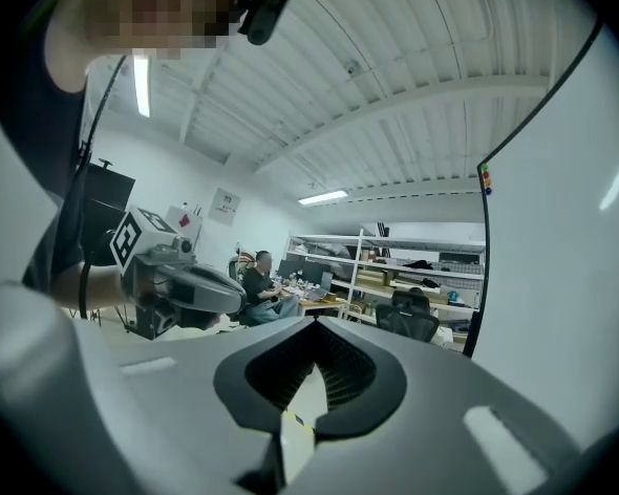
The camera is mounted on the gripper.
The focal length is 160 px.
Q1. So how far away from us is point (462, 207) in this picture?
A1. 1.94 meters.

Q2. Give me the depth of point (261, 100).
A2. 1.38 meters.

Q3. Who's farther from the camera here, point (390, 126) or point (360, 151)?
A3. Point (360, 151).

Q4. how much further is point (197, 245) than point (438, 181) from the cam
A4. 0.40 meters.

Q5. Tell me the distance between the camera and point (257, 248).
A5. 3.08 meters.

